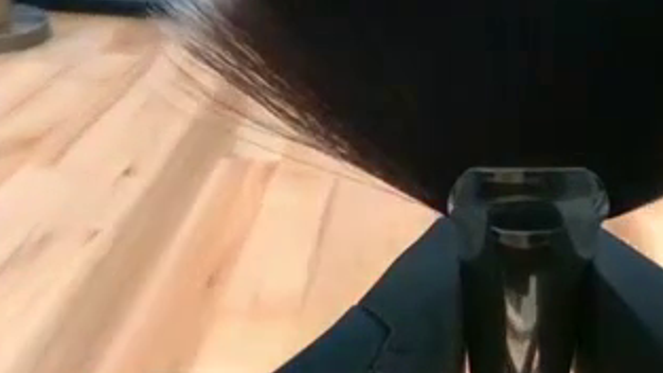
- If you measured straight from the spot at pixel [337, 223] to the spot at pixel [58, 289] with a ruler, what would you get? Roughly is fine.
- Best guess: 0.17 m.
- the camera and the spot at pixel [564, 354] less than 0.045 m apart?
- no
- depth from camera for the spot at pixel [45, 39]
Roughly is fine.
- Somewhere near 0.76 m.
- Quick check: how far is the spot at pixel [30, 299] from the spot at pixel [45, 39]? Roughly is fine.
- Straight line: 0.42 m.
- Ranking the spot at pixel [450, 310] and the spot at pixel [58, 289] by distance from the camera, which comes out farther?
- The spot at pixel [58, 289] is deeper.
